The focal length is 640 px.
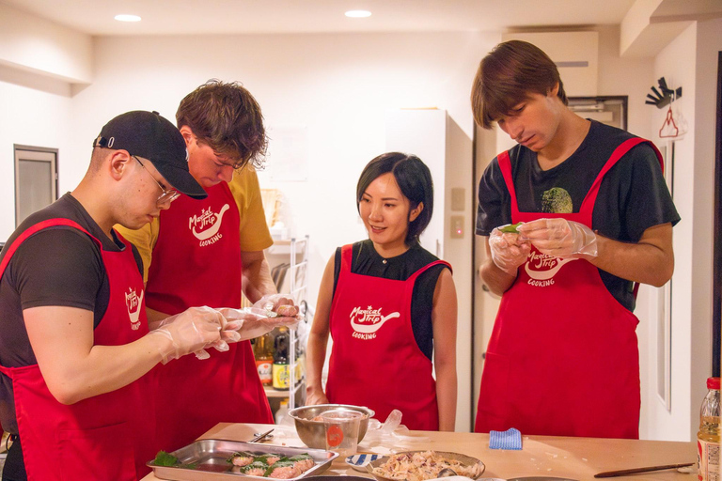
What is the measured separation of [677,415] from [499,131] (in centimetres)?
213

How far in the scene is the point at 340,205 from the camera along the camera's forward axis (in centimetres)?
478

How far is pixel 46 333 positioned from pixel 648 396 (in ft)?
13.5

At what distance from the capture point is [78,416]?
4.36 ft

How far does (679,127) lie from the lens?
3461 mm

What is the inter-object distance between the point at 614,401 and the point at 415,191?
0.85 m

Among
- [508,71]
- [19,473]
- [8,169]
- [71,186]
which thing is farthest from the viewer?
[71,186]

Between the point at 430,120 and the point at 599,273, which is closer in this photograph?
the point at 599,273

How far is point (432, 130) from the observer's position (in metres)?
4.33

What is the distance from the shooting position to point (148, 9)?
4.09 m

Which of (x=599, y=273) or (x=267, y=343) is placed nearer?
(x=599, y=273)

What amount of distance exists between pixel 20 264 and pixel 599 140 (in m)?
1.46

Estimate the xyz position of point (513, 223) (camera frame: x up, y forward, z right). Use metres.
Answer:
(0.05, 1.90, 0.45)

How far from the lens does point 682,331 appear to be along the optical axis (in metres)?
3.44

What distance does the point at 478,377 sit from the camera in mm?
4613

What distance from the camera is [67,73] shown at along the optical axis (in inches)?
182

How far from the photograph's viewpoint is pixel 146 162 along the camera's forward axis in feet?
4.62

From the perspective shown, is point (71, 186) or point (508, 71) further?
point (71, 186)

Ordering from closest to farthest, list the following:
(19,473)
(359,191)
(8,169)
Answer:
(19,473), (359,191), (8,169)

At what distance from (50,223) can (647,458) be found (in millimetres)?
1411

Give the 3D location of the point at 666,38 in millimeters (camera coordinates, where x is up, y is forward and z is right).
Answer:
(1192, 3811, 1804)

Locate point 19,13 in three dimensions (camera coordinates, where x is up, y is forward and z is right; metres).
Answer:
(1.44, 4.09, -2.17)

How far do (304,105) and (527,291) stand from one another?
329 centimetres
